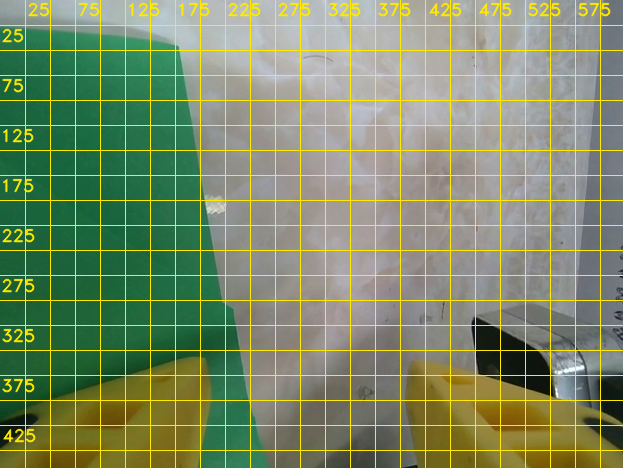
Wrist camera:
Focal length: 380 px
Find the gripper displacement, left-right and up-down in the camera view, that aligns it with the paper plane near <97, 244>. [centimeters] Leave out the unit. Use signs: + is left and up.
[4.2, 3.7]
